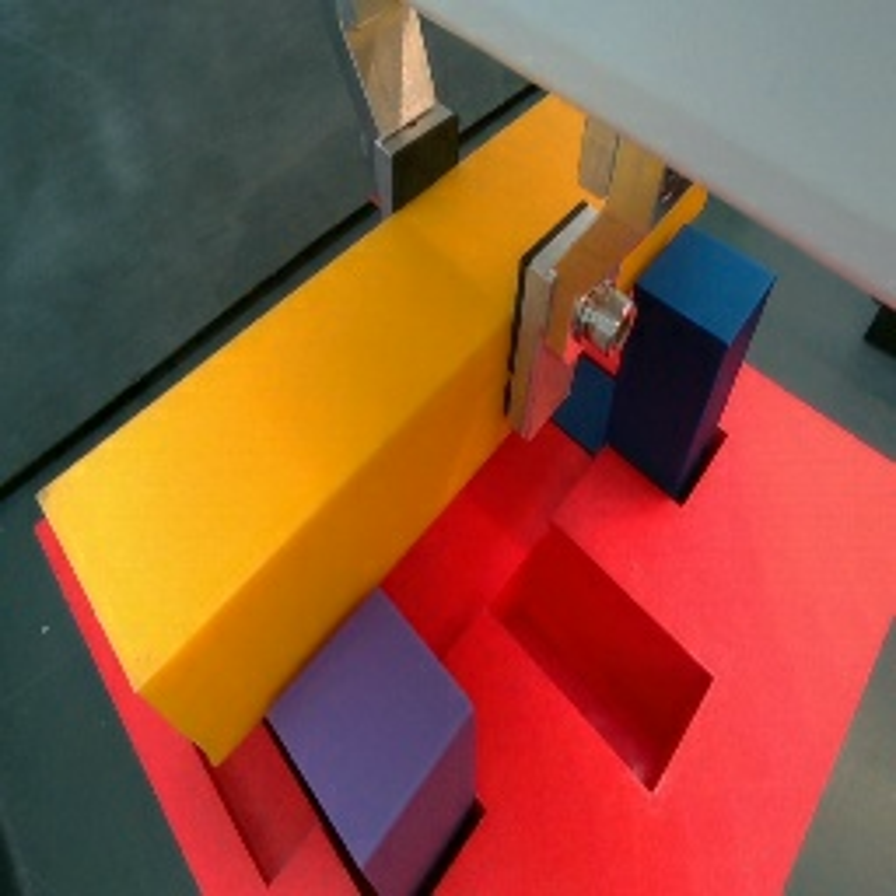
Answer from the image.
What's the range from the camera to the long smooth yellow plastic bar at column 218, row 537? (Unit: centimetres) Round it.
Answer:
approximately 9 centimeters
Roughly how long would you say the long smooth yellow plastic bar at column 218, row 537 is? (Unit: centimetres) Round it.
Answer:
approximately 14 centimeters
